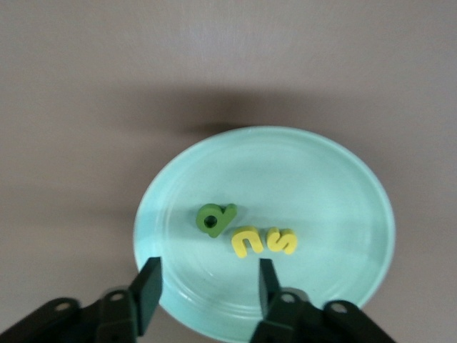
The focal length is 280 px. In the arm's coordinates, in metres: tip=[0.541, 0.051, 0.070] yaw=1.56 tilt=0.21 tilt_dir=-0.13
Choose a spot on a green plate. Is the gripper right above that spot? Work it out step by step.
Green plate: pixel (321, 186)
Spot straight below the gripper: (217, 224)
Error right in the image: about 0.082 m
Error up in the image: about 0.029 m
Image right, in the arm's axes = (cos(yaw), sin(yaw)) = (cos(1.56), sin(1.56)) = (0.011, 1.000)
Image up, in the arm's axes = (-sin(yaw), cos(yaw)) = (-1.000, 0.011)
Move = error right * image right + error up * image up = 0.082 * (0.011, 1.000) + 0.029 * (-1.000, 0.011) = (-0.028, 0.082) m
Goal = tip + move = (0.541, 0.051) + (-0.028, 0.082) = (0.513, 0.133) m
Distance to move = sqrt((-0.028)^2 + 0.082^2) = 0.087 m
Lined up (within 0.02 m)? 0.087 >= 0.02, so no
